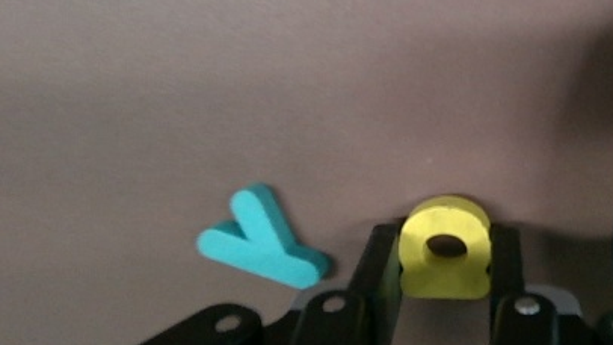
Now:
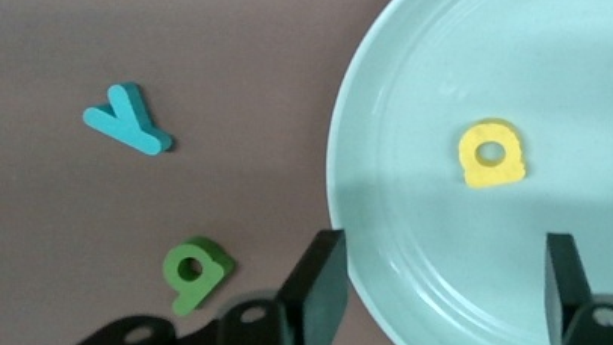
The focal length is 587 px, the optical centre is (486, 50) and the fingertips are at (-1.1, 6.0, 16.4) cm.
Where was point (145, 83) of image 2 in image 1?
[282, 183]
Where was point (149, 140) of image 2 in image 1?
[299, 266]
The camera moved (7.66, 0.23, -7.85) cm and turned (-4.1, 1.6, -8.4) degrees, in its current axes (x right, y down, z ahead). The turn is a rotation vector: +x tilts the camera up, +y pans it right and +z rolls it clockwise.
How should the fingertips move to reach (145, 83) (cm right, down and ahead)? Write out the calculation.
Same point in image 1: (282, 183)
Lens distortion: small
Without the rotation = (282, 183) rotated by (4.1, -1.6, 8.4) degrees = (252, 109)
Disparity in x = 252 - 145 = 107 px
Pixels from centre = 252 - 486 = -234 px
Depth = (focal length * move right - pixels from centre * move ahead) / disparity = (587 * 7.66 - (-234) * (-7.85)) / 107 = (4496.42 - 1836.9) / 107 = 2659.52 / 107 = 24.9 cm
Right of the camera = (x - centre x) * depth / focal length = (145 - 486) * 24.9 / 587 = -14.5 cm
Down from the camera = (y - centre y) * depth / focal length = (83 - 50) * 24.9 / 587 = 1.4 cm
From the fingertips = (right, down, depth) - fingertips = (-14.5, 1.4, 24.9) - (-1.1, 6.0, 16.4) = (-13.4, -4.6, 8.5) cm
If I closed now, would that point be between the fingertips? no
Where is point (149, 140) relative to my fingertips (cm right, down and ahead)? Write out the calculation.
Same point in image 1: (299, 266)
Lens distortion: small
Without the rotation = (299, 266) rotated by (4.1, -1.6, 8.4) degrees = (259, 191)
Disparity in x = 259 - 149 = 110 px
Pixels from centre = 259 - 486 = -227 px
Depth = (focal length * move right - pixels from centre * move ahead) / disparity = (587 * 7.66 - (-227) * (-7.85)) / 110 = (4496.42 - 1781.95) / 110 = 2714.47 / 110 = 24.7 cm
Right of the camera ~ -14.4 cm
Down from the camera ~ 3.8 cm
From the fingertips = (right, down, depth) - fingertips = (-14.4, 3.8, 24.7) - (-1.1, 6.0, 16.4) = (-13.3, -2.2, 8.3) cm
If I closed now, would that point be between the fingertips? no
